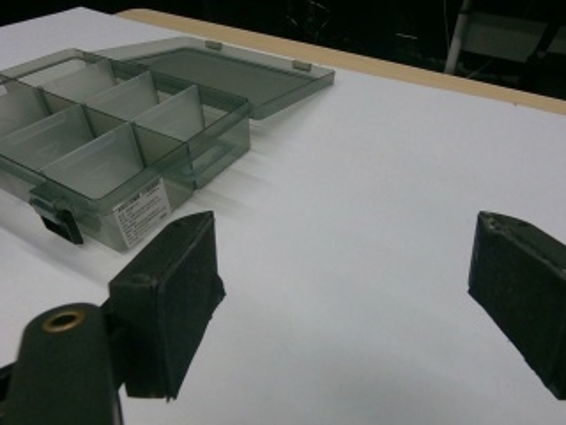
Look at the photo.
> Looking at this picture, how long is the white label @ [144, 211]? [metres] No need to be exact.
The overall length of the white label @ [144, 211] works out to 0.03 metres.
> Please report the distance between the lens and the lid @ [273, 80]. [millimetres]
Seen from the camera, the lid @ [273, 80] lies at a depth of 382 millimetres.
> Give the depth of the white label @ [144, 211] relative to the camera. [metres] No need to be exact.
Measured from the camera, the white label @ [144, 211] is 0.22 metres away.
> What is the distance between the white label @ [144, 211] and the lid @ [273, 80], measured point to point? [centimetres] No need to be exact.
The actual distance between the white label @ [144, 211] and the lid @ [273, 80] is close to 22 centimetres.
